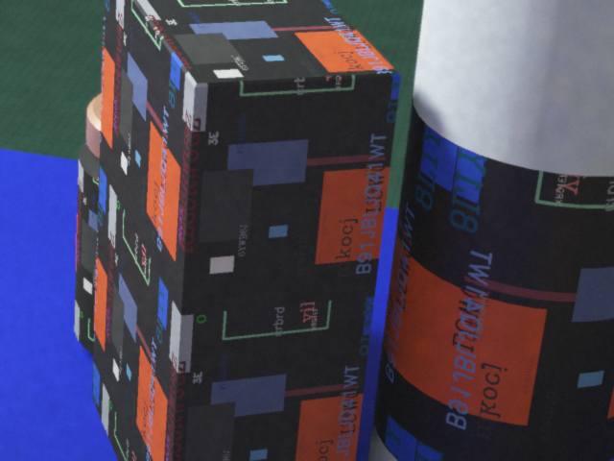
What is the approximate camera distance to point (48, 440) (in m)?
0.609

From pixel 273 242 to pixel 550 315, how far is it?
84mm

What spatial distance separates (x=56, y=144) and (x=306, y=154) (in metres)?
1.785

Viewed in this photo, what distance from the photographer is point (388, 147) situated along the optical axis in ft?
1.640

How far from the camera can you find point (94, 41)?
8.460 ft

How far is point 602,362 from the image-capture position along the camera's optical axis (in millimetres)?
510

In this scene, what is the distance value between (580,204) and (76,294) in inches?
9.59

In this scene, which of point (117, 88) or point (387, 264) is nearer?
point (117, 88)

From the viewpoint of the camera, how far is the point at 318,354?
527 mm

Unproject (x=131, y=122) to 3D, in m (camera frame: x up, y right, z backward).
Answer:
(0.034, -0.056, -0.541)

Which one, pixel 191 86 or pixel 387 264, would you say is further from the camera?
pixel 387 264

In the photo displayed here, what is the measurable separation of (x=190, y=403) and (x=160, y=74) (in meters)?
0.101

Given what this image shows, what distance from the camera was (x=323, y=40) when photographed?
50.7 cm

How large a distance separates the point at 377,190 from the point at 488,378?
66mm

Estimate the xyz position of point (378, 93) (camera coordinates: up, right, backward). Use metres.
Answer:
(0.040, 0.021, -0.490)

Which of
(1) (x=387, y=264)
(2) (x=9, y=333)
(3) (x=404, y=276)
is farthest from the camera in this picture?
(1) (x=387, y=264)

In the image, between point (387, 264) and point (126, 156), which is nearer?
point (126, 156)

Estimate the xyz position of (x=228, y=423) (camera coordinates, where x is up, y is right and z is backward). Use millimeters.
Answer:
(-60, -24, -527)

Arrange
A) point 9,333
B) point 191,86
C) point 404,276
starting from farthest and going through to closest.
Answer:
point 9,333 > point 404,276 > point 191,86

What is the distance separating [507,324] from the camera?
1.645 ft

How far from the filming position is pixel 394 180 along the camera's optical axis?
87.98 inches

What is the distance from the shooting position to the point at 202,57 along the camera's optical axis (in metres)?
0.488

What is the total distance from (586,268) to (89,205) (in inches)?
8.30
